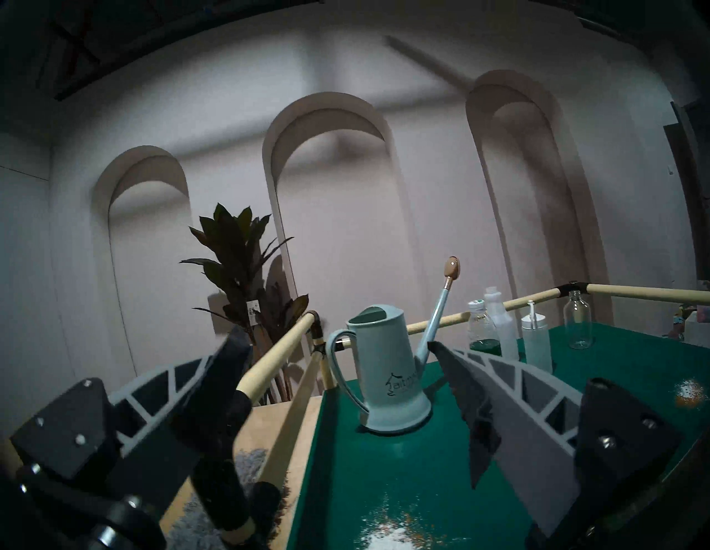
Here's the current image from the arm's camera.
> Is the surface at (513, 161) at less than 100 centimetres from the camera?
no
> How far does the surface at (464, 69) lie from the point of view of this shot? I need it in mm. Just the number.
1587
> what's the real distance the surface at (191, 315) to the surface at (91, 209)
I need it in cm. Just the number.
102.3
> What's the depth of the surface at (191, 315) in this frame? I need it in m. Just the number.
1.700
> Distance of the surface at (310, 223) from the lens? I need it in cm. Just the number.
175.0
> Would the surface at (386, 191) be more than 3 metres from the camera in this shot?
no
